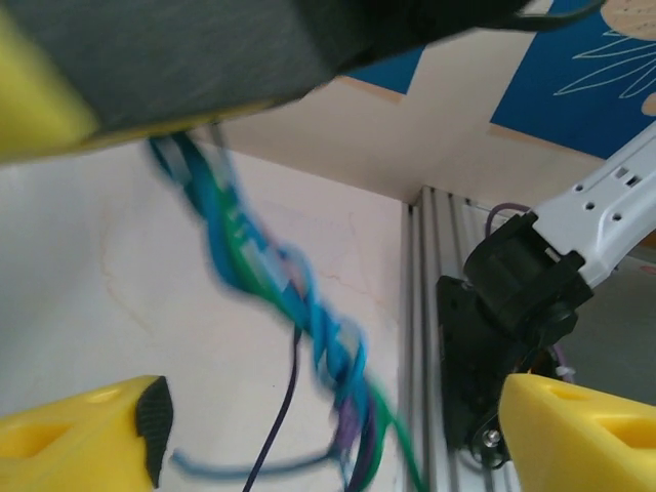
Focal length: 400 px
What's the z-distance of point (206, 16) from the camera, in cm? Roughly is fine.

5cm

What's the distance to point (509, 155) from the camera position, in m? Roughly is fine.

0.59m

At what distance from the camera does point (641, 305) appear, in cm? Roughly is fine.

54cm

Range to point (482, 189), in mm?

631mm

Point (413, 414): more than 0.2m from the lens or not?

yes

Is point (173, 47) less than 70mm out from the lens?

yes

